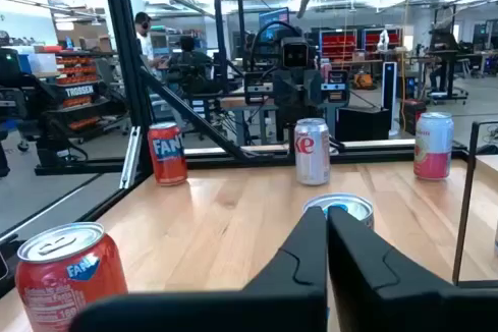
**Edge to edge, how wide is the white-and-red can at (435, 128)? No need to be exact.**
0.06 metres

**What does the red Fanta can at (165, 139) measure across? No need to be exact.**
0.06 metres

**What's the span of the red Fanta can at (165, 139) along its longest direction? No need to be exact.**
0.13 metres

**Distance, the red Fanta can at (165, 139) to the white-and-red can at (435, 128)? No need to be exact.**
0.51 metres

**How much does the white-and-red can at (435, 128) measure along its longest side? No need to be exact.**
0.12 metres

